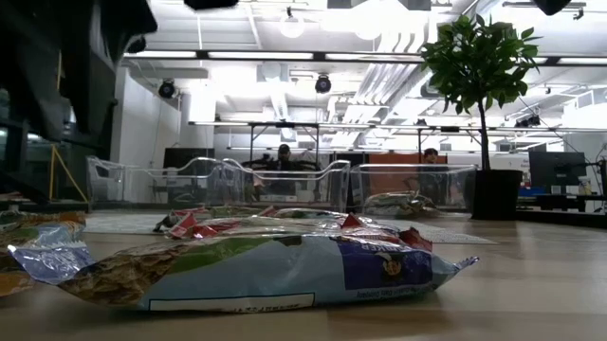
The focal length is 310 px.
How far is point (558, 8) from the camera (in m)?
0.447
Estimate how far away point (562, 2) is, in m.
0.436
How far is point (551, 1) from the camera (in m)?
0.459
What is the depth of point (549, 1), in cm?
45.9
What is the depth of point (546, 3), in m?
0.459
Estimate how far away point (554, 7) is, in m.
0.442
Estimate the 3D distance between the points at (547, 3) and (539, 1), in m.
0.012
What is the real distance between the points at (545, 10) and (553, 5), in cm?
1.6
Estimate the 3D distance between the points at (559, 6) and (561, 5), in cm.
0.2
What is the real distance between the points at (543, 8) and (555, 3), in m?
0.021
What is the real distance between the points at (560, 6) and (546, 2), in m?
0.022
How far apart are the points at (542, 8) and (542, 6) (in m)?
0.003
